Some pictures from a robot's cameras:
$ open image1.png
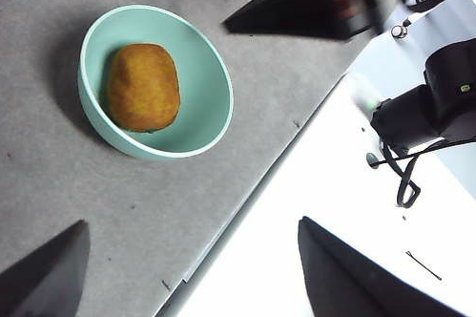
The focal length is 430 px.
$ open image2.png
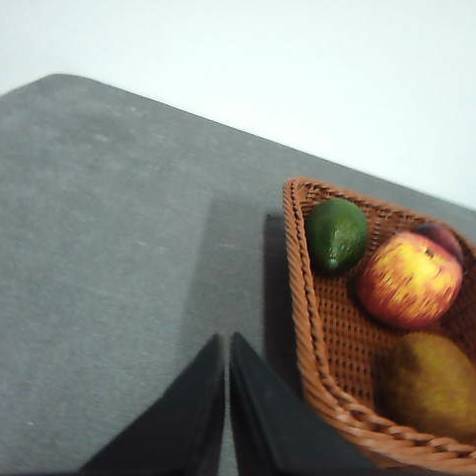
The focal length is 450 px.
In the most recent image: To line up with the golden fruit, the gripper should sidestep right.
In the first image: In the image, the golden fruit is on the left.
